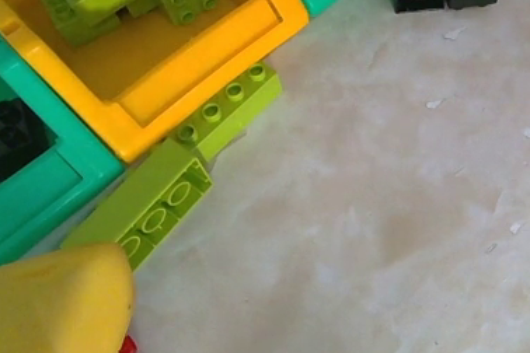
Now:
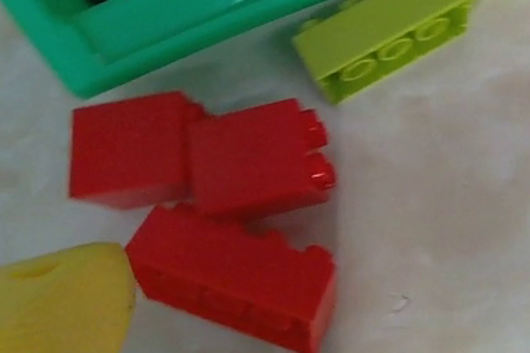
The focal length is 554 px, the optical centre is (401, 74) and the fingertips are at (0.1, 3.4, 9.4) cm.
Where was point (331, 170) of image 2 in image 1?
[131, 341]
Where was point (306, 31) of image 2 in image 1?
[70, 234]
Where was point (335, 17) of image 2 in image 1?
[93, 214]
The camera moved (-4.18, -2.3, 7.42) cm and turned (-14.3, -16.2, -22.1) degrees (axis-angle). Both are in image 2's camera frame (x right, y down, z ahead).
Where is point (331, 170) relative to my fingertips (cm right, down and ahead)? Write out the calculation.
Same point in image 1: (131, 341)
Lens distortion: small
Corrected for the turn = (131, 341) rotated by (14.3, 16.2, 22.1) degrees = (271, 98)
Disparity in y = 98 - 170 = -72 px
Pixels from centre = 98 - 74 = 24 px
Depth = (focal length * move down - pixels from centre * move ahead) / disparity = (554 * (-2.3) - 24 * 7.42) / (-72) = (-1274.2 - 178.08) / (-72) = -1452.28 / (-72) = 20.2 cm
Right of the camera = (x - centre x) * depth / focal length = (331 - 401) * 20.2 / 554 = -2.6 cm
Down from the camera = (y - centre y) * depth / focal length = (170 - 74) * 20.2 / 554 = 3.5 cm
From the fingertips = (right, down, depth) - fingertips = (-2.6, 3.5, 20.2) - (0.1, 3.4, 9.4) = (-2.7, 0.1, 10.8) cm
Between the fingers? no
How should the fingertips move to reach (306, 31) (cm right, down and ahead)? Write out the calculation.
Same point in image 1: (70, 234)
Lens distortion: too large to triangulate
Estimated depth ~ 19.6 cm
Right of the camera = (x - centre x) * depth / focal length = (306 - 401) * 19.6 / 554 = -3.4 cm
Down from the camera = (y - centre y) * depth / focal length = (31 - 74) * 19.6 / 554 = -1.5 cm
From the fingertips = (right, down, depth) - fingertips = (-3.4, -1.5, 19.6) - (0.1, 3.4, 9.4) = (-3.5, -4.9, 10.2) cm
Between the fingers? no
